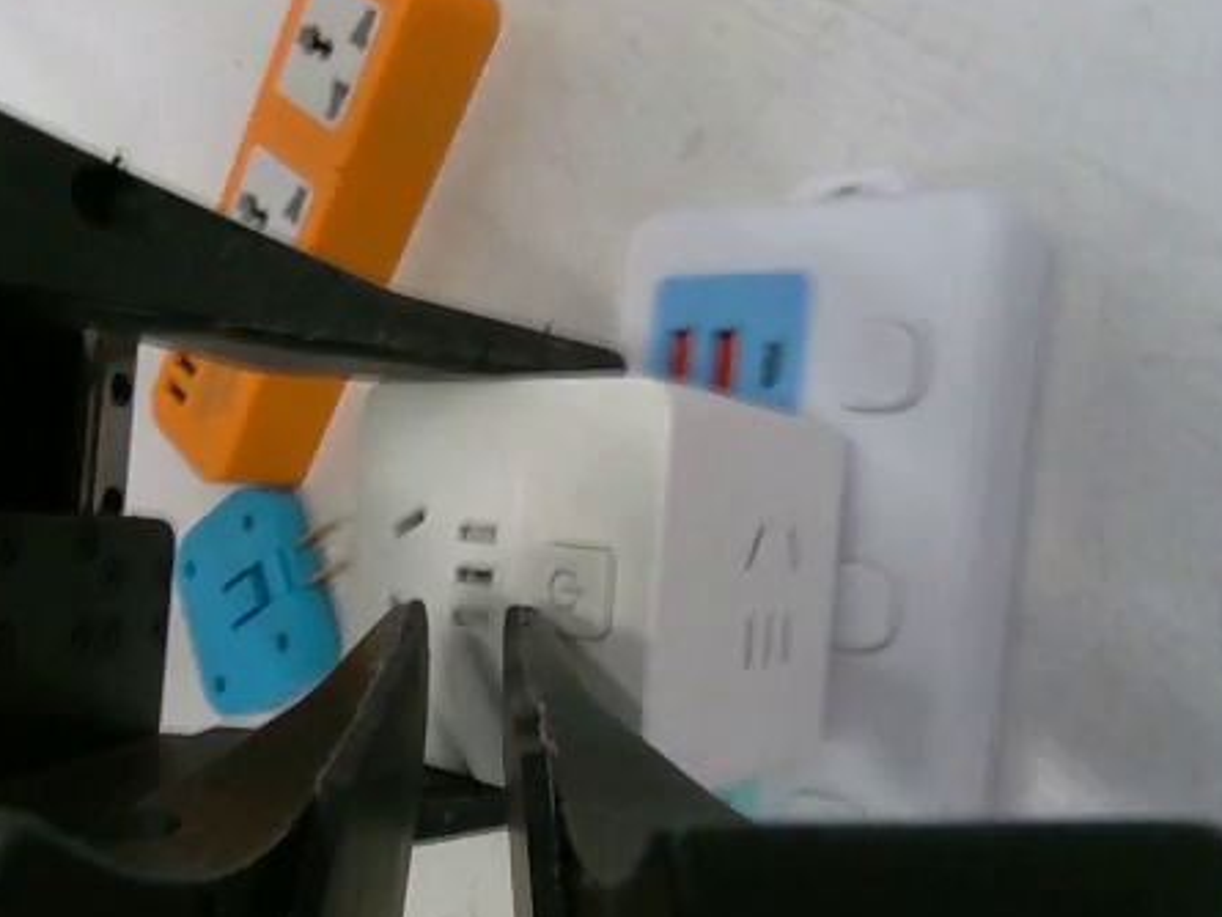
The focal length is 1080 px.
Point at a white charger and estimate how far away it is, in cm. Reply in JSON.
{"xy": [660, 514], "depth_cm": 13.7}
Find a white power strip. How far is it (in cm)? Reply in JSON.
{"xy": [904, 344], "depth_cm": 17.2}
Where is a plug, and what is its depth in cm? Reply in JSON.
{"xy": [251, 575], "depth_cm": 33.5}
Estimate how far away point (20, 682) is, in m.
0.156
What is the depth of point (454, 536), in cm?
15.8
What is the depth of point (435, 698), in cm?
16.0
